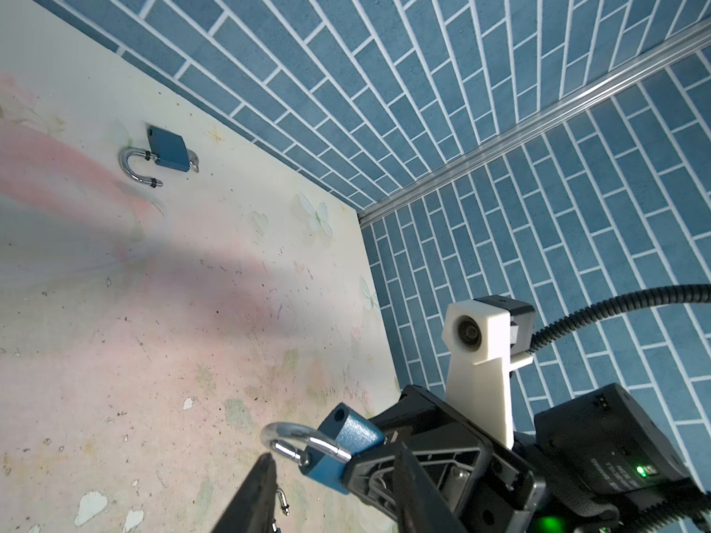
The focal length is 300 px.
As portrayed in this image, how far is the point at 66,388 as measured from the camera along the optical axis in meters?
0.22

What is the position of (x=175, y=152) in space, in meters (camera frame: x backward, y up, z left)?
(-0.374, 0.134, 0.229)

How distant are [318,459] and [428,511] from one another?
0.250ft

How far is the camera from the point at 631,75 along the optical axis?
2.156 feet

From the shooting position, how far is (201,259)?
367 millimetres

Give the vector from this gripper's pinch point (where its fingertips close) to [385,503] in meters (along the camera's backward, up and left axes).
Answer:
(-0.049, -0.049, -0.022)

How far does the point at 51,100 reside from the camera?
11.24 inches

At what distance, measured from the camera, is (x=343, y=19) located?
417mm

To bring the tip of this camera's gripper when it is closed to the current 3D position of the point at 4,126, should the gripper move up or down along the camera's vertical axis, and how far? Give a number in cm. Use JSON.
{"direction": "up", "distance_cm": 17.2}

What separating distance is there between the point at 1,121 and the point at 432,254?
76.4cm

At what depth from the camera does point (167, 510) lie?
0.24 meters

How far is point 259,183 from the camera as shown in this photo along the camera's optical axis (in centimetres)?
52.5

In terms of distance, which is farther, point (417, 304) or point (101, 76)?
point (417, 304)

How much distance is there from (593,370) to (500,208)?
368mm

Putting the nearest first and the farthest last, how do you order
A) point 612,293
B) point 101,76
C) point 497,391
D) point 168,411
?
point 497,391 → point 168,411 → point 101,76 → point 612,293

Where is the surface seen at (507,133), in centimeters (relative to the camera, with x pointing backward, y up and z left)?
(-74.1, 28.2, -34.5)

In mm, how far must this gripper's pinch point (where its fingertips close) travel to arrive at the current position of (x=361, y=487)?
63

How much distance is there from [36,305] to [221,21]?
0.36 meters

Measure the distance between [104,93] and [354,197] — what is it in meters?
0.56

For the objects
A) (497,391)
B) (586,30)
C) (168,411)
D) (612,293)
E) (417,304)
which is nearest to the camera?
(497,391)

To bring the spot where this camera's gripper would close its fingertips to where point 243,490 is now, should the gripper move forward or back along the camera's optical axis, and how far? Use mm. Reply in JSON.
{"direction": "back", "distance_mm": 19}

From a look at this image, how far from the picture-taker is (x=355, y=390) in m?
0.56

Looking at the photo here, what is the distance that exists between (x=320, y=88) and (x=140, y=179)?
30.5cm

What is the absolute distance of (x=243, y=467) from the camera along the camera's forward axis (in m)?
0.32

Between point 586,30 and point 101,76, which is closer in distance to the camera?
point 101,76

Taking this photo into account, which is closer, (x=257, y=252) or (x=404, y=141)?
(x=257, y=252)

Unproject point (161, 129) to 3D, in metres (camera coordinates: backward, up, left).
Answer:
(-0.370, 0.159, 0.244)
